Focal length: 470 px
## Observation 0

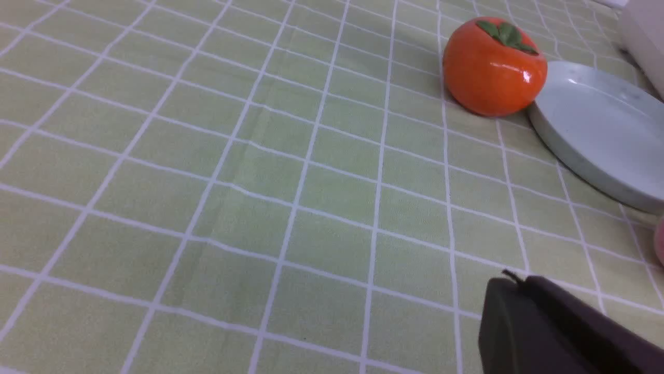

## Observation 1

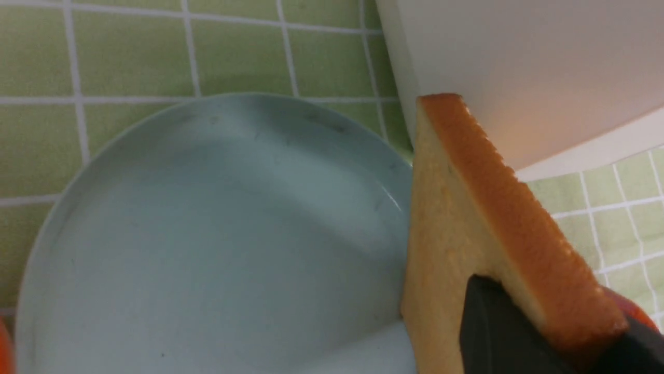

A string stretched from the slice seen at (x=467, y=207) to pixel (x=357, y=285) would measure 4.9 inches.
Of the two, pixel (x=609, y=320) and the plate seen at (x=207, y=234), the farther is the plate seen at (x=207, y=234).
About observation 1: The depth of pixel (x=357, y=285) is 8.8 inches.
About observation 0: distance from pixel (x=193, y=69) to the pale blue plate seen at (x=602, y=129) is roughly 13.6 inches
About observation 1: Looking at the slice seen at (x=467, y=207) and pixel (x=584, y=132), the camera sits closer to the slice seen at (x=467, y=207).
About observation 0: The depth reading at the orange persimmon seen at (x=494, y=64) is 13.3 inches.
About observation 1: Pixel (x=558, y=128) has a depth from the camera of 6.5 inches.
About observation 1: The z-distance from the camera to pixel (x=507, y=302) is 4.0 inches.
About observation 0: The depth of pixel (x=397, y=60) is 15.8 inches.
